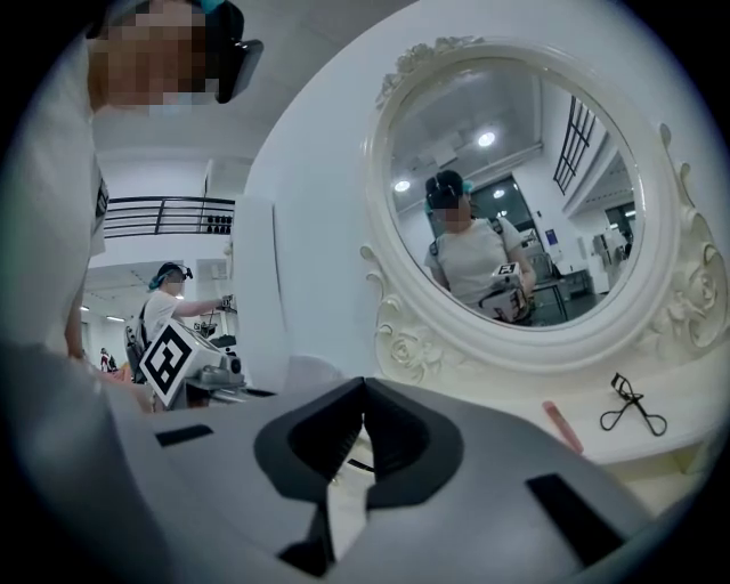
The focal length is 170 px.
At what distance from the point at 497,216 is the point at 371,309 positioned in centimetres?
33.7

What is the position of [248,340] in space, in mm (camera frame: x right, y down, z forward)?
(-618, 248, 768)

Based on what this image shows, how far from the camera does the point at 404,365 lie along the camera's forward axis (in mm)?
303

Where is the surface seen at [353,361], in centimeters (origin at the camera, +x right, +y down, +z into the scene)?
(-4.4, 20.7, 49.8)

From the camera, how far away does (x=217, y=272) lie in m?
2.77

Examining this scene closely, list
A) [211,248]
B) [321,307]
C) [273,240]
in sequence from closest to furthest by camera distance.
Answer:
[321,307] → [273,240] → [211,248]

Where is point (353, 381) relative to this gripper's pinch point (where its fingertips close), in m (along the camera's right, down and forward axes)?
(-0.003, 0.005, -0.001)

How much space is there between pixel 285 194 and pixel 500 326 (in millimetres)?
1129

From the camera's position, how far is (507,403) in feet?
0.62

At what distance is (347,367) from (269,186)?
4.770 feet

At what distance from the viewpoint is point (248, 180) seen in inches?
90.87

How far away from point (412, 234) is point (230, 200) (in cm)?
435.9

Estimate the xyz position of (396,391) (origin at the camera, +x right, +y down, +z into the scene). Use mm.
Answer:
(16, 57, 89)

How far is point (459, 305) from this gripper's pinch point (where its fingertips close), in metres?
0.21

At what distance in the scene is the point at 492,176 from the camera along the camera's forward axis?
8.84 inches

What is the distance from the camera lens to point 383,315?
1.152ft

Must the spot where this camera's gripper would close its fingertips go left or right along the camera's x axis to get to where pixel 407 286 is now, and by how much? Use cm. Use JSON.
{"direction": "right", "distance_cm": 7.6}

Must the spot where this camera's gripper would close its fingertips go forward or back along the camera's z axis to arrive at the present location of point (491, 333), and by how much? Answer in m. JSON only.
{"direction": "forward", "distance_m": 0.098}

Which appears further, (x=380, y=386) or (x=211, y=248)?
(x=211, y=248)

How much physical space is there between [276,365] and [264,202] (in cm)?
103.5

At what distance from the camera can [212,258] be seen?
2421mm

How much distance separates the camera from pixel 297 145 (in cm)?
78.4

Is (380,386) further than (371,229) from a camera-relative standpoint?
No

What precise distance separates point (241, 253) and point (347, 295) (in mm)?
771

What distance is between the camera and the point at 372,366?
0.44m

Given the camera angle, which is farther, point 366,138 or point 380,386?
point 366,138

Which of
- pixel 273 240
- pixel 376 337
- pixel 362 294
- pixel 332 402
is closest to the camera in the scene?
pixel 332 402
